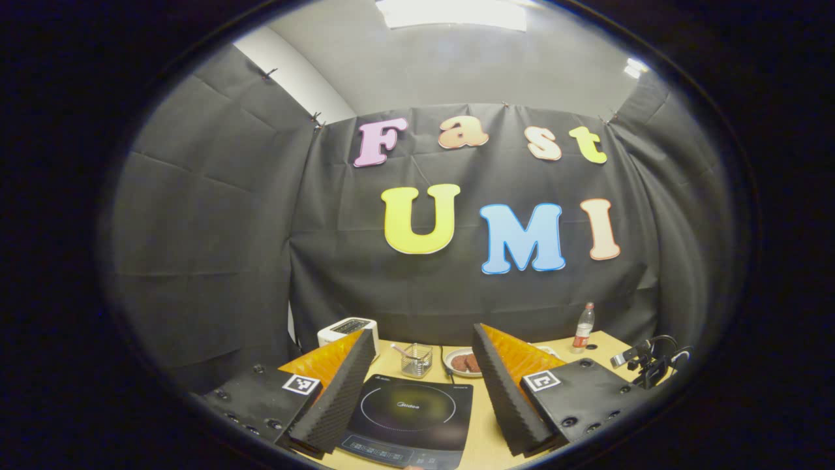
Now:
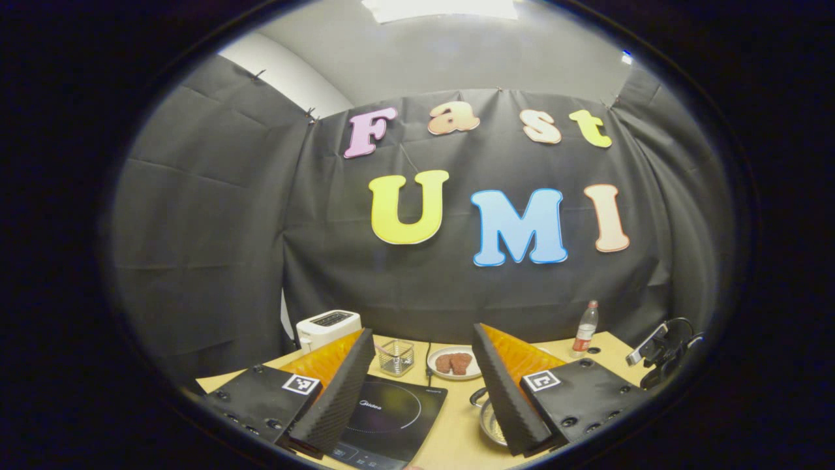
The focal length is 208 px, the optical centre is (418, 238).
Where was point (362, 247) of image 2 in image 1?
[373, 256]
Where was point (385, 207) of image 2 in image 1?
[399, 218]
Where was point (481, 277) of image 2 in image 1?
[489, 283]
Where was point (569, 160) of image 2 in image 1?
[568, 176]
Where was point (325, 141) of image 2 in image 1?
[333, 148]
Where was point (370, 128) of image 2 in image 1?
[380, 138]
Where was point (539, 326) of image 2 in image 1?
[541, 326]
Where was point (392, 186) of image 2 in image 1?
[405, 198]
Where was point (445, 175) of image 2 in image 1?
[456, 189]
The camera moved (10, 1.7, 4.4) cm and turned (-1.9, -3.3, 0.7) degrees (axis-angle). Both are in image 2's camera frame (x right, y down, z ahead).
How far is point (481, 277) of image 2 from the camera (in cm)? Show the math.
In image 1: (489, 283)
Lens distortion: too large to triangulate
Depth by eye ≈ 73.6 cm
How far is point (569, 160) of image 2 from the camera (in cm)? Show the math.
In image 1: (568, 176)
Lens distortion: too large to triangulate
Depth by eye ≈ 67.7 cm
